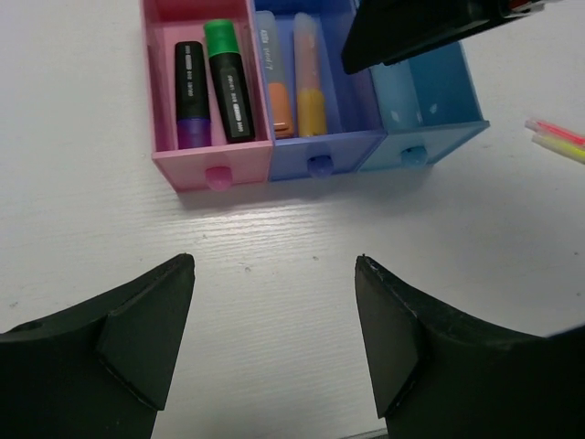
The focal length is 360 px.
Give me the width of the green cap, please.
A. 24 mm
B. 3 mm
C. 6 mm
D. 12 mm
A.
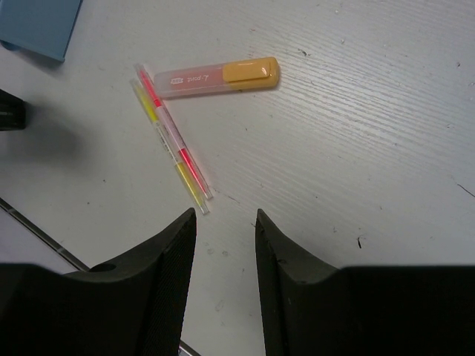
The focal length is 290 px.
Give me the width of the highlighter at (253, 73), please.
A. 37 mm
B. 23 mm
B.
